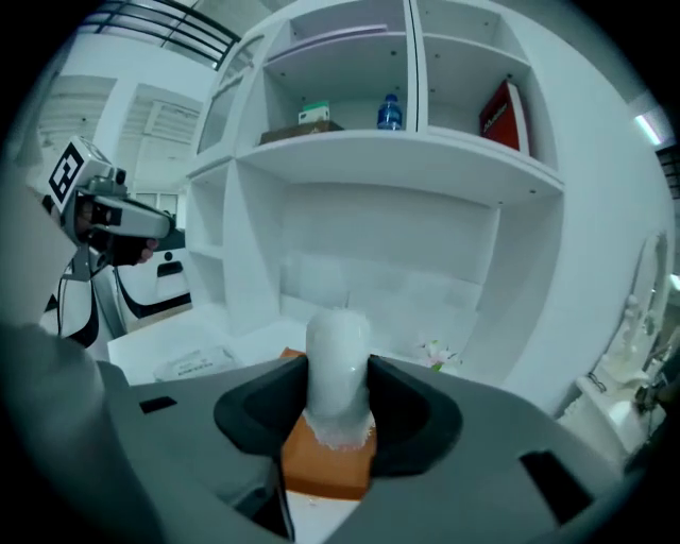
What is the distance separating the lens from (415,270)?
19.48 inches

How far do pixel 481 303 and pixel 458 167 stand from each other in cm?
38.6

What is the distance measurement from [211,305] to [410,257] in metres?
0.799

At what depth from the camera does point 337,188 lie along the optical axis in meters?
0.536

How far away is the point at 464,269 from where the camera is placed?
0.433 meters

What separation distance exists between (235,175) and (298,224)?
0.319 meters

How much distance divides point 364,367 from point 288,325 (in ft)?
1.765

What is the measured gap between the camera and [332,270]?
23.91 inches

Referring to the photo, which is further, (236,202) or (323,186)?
(323,186)

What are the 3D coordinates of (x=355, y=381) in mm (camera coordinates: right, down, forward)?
(8, 62, 80)

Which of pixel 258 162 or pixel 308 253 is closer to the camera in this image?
pixel 258 162

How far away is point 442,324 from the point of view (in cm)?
42.7

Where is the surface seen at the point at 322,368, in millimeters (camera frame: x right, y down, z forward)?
(-11, 55, 83)

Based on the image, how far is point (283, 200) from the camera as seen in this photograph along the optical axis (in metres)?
0.520

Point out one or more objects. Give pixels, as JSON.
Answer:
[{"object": "orange box", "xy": [322, 470]}]

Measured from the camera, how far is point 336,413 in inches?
2.97

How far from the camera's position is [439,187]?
0.361 m

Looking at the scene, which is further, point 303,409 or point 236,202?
point 236,202
